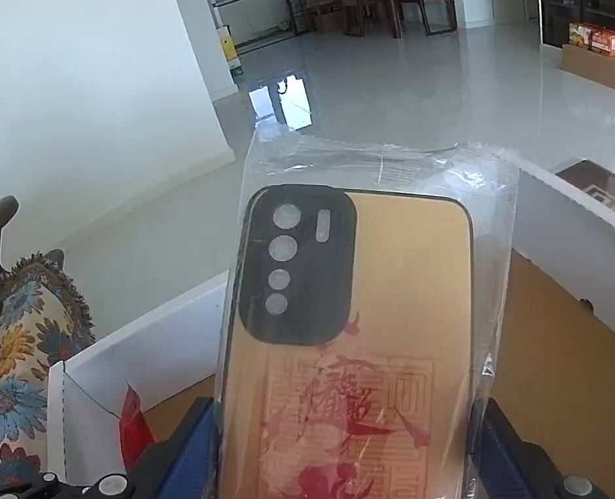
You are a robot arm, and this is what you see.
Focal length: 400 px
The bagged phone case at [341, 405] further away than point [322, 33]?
No.
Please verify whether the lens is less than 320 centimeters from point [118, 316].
Yes.
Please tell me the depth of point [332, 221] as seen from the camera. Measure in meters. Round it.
0.12 meters.
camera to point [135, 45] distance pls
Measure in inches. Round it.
60 inches.
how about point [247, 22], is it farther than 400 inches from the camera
No.
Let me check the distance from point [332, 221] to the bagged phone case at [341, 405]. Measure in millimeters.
54 millimeters.
